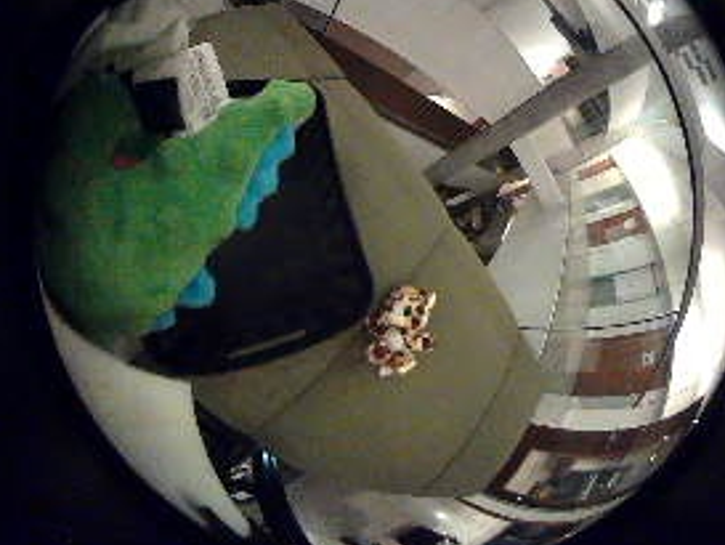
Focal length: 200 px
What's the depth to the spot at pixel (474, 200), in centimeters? I'd estimate 489.6 cm.
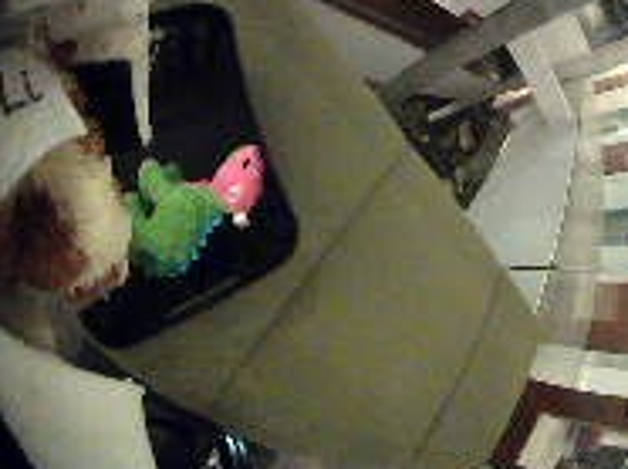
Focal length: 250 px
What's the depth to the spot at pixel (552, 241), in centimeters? I'd estimate 198.3 cm.
